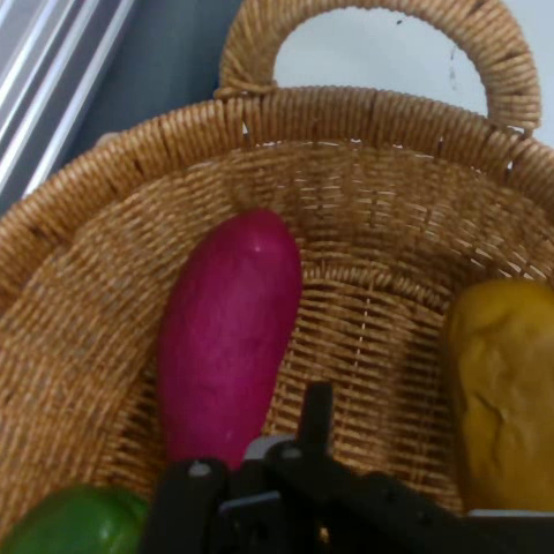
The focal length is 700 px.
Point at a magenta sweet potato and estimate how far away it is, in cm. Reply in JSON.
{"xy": [225, 329], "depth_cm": 23.8}
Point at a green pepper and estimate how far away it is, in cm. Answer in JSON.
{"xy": [75, 525], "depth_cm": 20.9}
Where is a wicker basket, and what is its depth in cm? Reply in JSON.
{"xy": [381, 126], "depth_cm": 24.8}
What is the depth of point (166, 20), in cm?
46.1
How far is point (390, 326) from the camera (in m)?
0.283
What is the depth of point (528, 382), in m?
0.213
